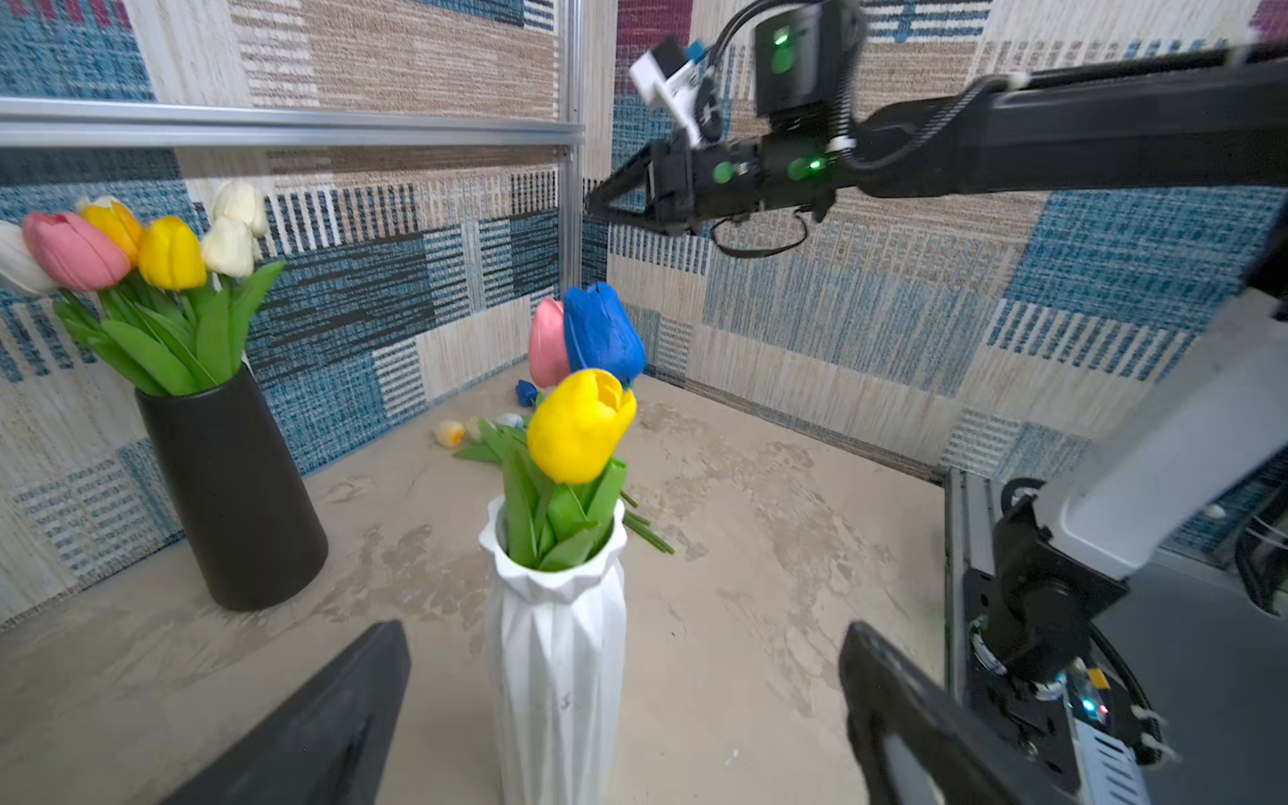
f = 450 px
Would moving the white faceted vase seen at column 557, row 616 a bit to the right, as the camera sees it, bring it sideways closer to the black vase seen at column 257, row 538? no
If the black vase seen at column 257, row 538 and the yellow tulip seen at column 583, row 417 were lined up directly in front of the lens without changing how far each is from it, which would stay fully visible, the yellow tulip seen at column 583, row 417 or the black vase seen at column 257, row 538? the yellow tulip
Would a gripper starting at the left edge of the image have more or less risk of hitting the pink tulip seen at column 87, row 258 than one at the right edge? more
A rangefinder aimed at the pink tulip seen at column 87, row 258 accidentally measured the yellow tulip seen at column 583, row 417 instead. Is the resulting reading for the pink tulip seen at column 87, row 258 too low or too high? too low
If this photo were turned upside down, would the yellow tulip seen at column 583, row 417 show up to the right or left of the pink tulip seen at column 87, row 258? left
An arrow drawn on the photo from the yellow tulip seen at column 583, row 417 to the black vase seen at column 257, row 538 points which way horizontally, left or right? left
